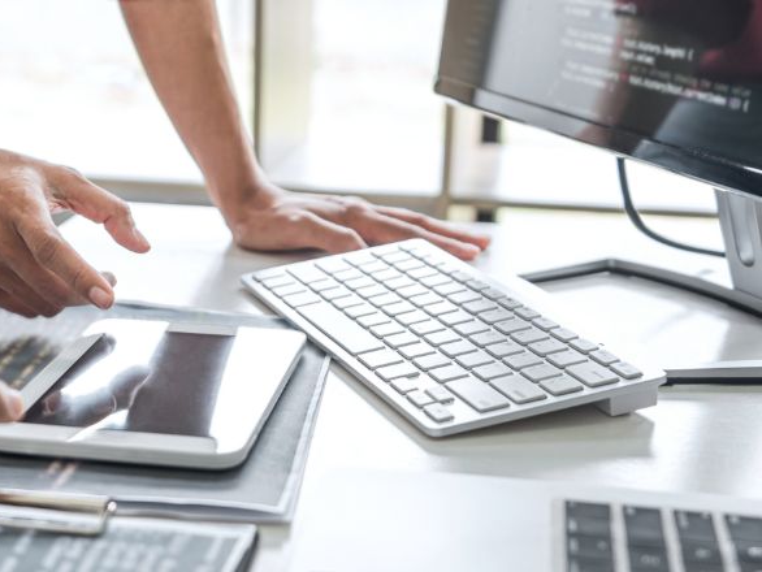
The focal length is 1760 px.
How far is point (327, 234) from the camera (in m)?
1.210
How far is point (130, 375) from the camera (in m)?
0.961
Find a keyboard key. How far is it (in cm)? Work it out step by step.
Pixel: (340, 328)
Opposite edges: (301, 307), (375, 349)
Size in the image = sqrt((375 - 301)^2 + (349 - 307)^2) = 85 px
True size ≈ 5.0 cm
Distance from the camera = focal length * true size / size in the image = 1760 * 5.0 / 85 = 103.5 cm
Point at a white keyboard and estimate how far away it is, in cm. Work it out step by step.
Pixel: (449, 341)
Opposite edges: (242, 278), (652, 403)
Size in the image = sqrt((652 - 242)^2 + (403 - 278)^2) = 429 px
True size ≈ 24.4 cm
Distance from the camera = focal length * true size / size in the image = 1760 * 24.4 / 429 = 100.1 cm
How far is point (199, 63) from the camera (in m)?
1.345
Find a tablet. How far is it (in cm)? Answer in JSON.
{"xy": [154, 395], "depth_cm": 93.3}
